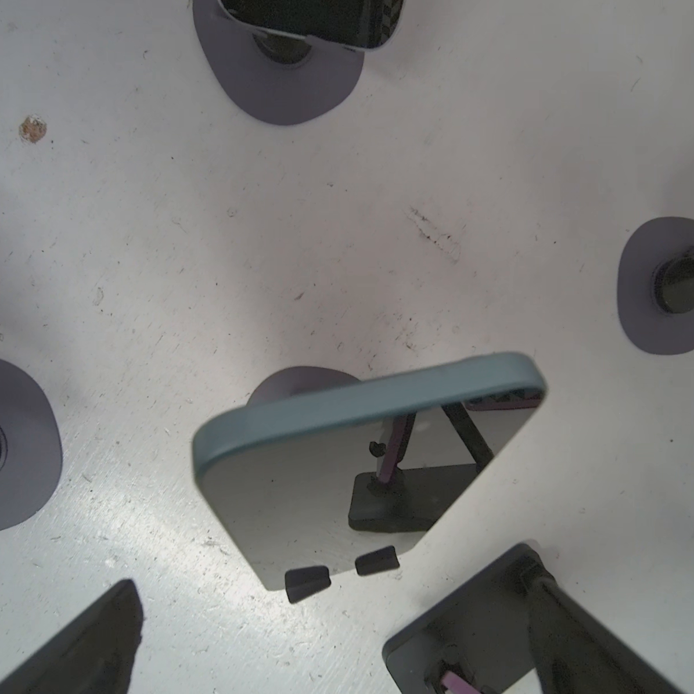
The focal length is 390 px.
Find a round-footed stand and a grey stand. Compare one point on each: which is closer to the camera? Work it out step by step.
Round-footed stand: at (667, 334), depth ≈ 25.7 cm
Grey stand: at (284, 94), depth ≈ 20.2 cm
Compare the depths: 20.2 < 25.7
Closer: grey stand
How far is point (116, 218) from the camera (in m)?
0.193
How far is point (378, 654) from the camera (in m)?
0.238
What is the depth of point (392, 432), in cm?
7.3
